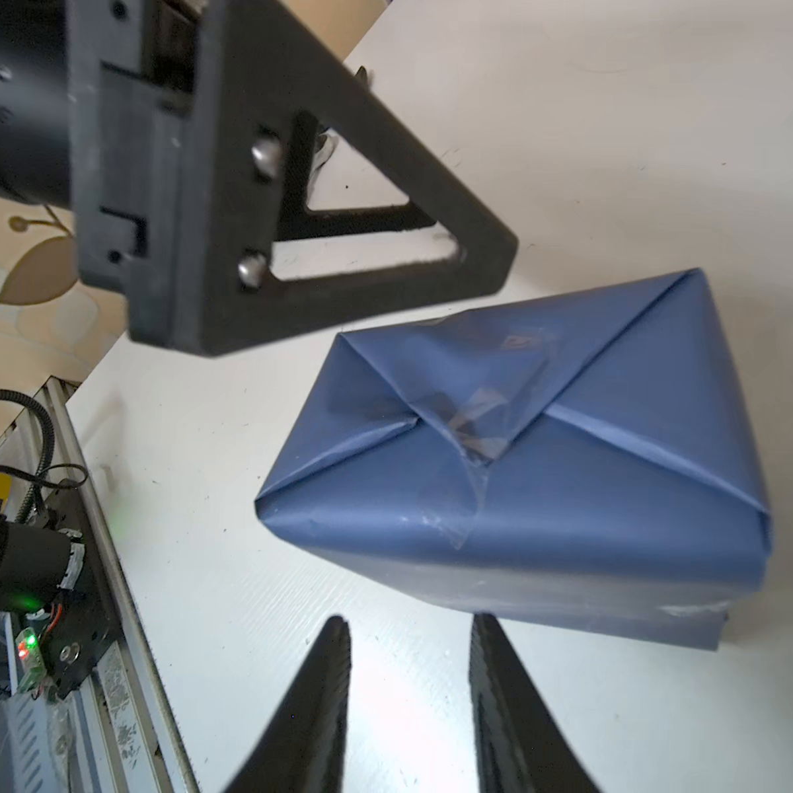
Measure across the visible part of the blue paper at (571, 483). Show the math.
Real size: about 12.5 cm
Opposite edges: (278, 536), (755, 450)
Size in pixels = sqrt((755 - 278)^2 + (536 - 450)^2) = 485 px
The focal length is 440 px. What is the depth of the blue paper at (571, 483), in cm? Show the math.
Depth = focal length * real size / size in pixels = 440 * 12.5 / 485 = 11.3 cm
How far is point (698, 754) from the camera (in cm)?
17.6
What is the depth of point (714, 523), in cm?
9.3
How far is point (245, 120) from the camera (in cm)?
8.4
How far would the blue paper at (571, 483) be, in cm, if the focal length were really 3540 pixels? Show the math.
Depth = focal length * real size / size in pixels = 3540 * 12.5 / 485 = 91.2 cm
